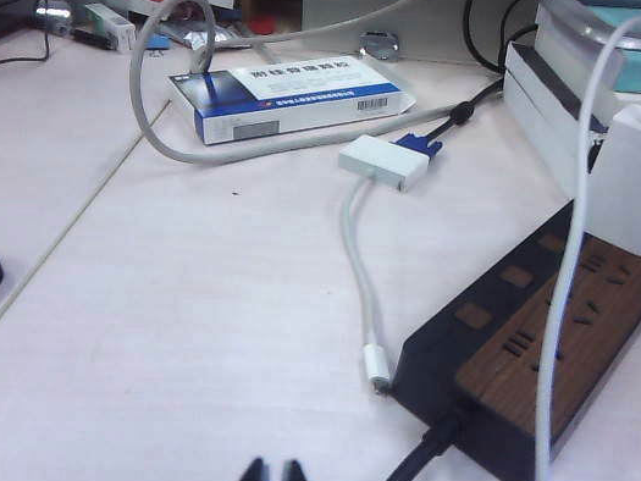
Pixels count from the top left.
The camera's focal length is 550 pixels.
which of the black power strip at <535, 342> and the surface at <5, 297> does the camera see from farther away The surface at <5, 297> is farther.
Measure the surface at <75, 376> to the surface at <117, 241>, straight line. Approximately 4.1 inches.
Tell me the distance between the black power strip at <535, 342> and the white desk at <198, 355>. Somewhere around 6.2 inches.
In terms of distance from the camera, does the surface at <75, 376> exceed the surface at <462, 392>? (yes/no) Yes.
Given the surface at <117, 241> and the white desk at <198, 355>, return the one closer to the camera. Going with the white desk at <198, 355>.
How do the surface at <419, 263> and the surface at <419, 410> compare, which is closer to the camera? Closer: the surface at <419, 410>
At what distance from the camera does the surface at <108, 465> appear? It's roughly 8.8 inches from the lens.
